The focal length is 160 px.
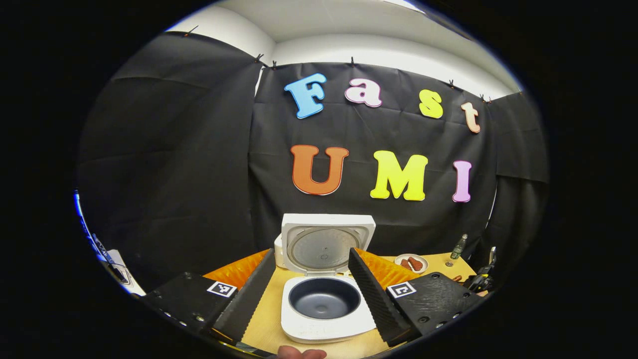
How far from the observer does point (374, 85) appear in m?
0.774

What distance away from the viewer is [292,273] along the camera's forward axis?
0.548m

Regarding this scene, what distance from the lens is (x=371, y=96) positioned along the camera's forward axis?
786 mm

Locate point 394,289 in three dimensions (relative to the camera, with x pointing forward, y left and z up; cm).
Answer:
(6.3, -4.4, -7.1)

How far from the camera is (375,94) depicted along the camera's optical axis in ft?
2.563

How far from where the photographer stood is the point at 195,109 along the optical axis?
1.548 ft

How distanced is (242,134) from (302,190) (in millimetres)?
486

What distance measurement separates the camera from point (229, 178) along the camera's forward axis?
720 mm

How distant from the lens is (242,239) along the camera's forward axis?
80.8cm

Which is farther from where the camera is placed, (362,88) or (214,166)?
(362,88)

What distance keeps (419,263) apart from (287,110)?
45.83 inches

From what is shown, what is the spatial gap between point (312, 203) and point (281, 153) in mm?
362

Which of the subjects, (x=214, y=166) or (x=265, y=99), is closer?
(x=214, y=166)

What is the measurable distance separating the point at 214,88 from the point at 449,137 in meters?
1.338

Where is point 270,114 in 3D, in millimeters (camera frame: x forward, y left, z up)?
(845, 280, 448)

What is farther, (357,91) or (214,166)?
(357,91)

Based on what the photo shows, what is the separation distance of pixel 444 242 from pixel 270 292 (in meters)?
1.005

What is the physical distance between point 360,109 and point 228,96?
0.728 meters

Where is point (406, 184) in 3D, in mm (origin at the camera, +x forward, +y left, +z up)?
(801, -502, -19)

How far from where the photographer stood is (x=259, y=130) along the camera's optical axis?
84.6 centimetres

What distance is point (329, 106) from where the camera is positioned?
82.9 centimetres
